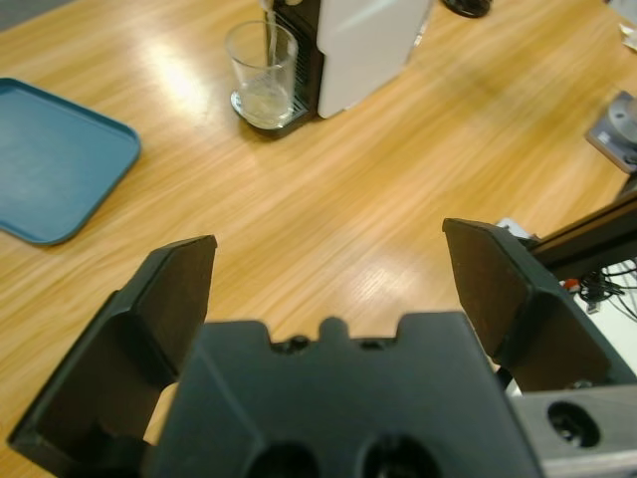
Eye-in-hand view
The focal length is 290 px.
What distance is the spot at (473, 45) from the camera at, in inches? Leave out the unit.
20.9
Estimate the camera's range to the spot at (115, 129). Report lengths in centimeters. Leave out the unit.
36.7
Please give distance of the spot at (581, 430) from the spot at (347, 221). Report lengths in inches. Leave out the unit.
13.2
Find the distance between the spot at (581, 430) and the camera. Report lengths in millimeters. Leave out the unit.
47
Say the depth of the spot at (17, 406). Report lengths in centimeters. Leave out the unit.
25.9
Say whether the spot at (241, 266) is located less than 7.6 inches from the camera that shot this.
Nope.
